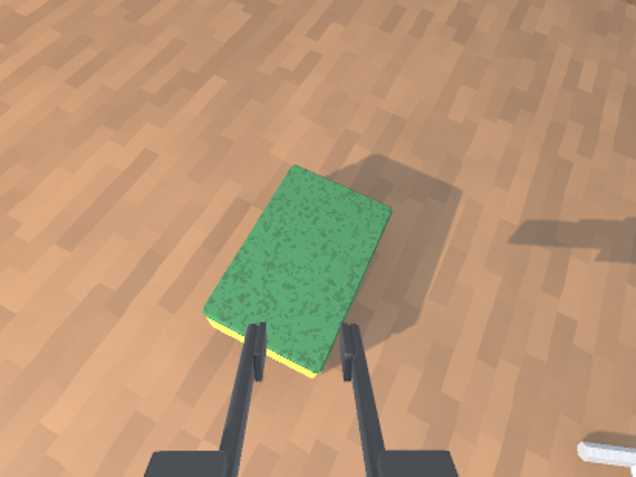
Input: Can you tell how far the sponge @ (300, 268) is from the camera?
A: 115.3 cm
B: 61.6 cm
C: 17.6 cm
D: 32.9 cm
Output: C
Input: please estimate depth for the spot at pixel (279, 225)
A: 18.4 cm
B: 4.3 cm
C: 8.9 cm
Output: A
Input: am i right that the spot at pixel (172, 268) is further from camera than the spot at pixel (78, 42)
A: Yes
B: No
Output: B
